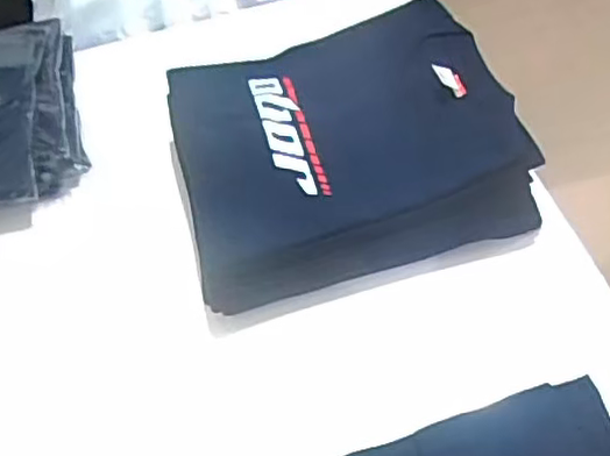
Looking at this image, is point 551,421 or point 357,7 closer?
point 551,421

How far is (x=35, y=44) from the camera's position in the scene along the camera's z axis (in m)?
0.947

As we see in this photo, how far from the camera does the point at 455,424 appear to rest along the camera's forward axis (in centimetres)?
59.4

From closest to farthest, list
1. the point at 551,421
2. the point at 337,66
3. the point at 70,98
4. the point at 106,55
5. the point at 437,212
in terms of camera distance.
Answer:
the point at 551,421 → the point at 437,212 → the point at 337,66 → the point at 70,98 → the point at 106,55

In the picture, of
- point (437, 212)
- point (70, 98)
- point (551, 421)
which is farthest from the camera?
point (70, 98)

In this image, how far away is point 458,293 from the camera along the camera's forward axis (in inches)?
28.90

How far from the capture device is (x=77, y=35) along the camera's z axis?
1058mm

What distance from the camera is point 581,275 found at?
69.9cm

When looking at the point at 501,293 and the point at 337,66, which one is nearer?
the point at 501,293

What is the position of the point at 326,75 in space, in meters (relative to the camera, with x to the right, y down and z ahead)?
(0.025, -0.167, 0.805)

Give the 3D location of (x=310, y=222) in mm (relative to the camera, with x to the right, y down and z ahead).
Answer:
(6, -5, 699)

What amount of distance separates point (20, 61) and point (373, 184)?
49.0cm

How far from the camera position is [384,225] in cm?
70.1

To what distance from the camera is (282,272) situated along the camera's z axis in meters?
0.707

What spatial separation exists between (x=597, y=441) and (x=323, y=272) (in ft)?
0.952

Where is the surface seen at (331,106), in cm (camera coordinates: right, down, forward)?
(2.9, -12.7, 76.8)

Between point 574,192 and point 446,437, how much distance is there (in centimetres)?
134.9

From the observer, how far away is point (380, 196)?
69.6cm

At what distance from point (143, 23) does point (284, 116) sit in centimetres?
38.6

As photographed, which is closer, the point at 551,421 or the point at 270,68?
the point at 551,421

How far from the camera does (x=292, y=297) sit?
713 mm

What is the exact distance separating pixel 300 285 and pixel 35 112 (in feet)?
1.297

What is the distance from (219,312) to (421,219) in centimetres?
21.4
